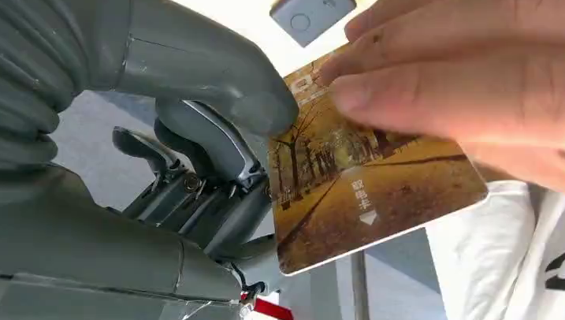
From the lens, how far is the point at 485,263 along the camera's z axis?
47.6 centimetres

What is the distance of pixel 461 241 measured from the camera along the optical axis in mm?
504

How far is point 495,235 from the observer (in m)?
0.484

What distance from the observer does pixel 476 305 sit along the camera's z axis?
462 millimetres
